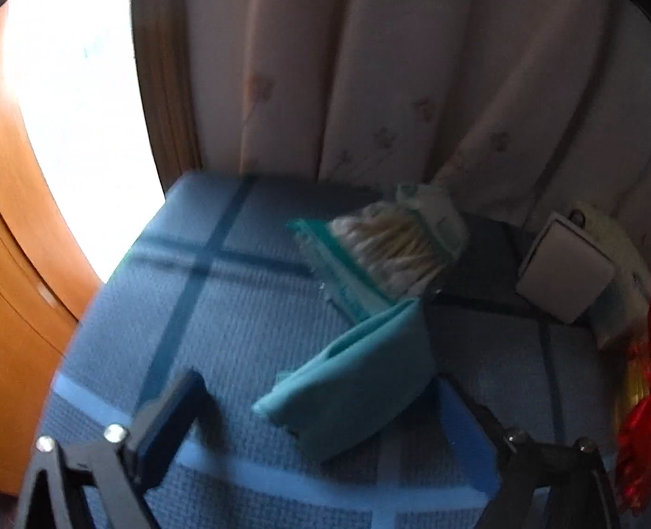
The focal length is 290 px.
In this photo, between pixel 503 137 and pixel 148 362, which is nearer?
pixel 148 362

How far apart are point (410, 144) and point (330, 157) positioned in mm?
60

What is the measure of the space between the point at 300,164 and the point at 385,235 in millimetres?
113

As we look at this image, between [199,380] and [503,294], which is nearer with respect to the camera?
[199,380]

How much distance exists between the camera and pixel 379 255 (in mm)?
129

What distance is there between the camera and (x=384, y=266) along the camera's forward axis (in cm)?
12.7

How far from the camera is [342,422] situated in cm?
9.3

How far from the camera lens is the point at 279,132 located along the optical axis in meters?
0.190

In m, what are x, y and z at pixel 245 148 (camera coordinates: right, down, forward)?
(-0.060, -0.090, 0.200)

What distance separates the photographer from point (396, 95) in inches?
6.32

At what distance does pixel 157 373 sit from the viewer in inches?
4.54

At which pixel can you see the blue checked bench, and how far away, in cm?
[242,350], 13.2 cm

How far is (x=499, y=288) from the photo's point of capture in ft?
0.587

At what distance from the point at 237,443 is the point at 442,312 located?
132mm

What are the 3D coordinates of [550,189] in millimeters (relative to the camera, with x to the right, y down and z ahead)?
(204, -75, 195)

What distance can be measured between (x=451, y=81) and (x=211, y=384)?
0.231 metres

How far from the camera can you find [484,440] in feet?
0.216

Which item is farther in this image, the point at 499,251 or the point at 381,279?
the point at 499,251
